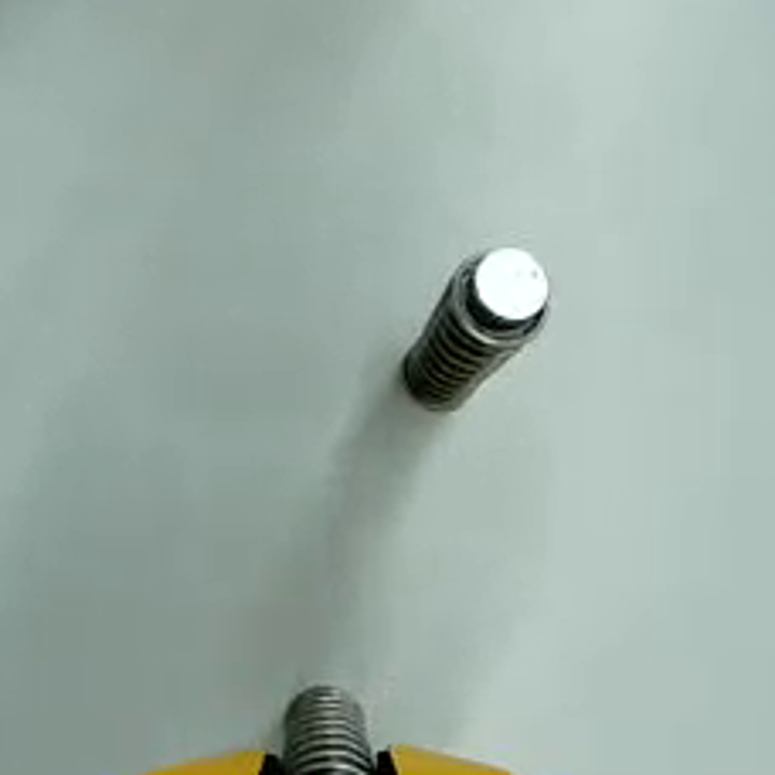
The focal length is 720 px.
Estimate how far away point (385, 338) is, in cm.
15.9
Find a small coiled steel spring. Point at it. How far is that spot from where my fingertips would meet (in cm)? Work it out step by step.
Where the fingertips would meet: pixel (352, 745), depth ≈ 12.5 cm
Small coiled steel spring: pixel (491, 314), depth ≈ 10.2 cm
Ahead = object depth - fingertip depth = 10.2 - 12.5 = -2.3 cm
Right of the fingertips ≈ 1.9 cm
Down from the fingertips ≈ -7.7 cm
Total distance = √(ahead² + right² + down²) = √((-2.3)² + 1.9² + (-7.7)²) = 8.3 cm
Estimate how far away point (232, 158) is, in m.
0.165
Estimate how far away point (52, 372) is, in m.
0.154
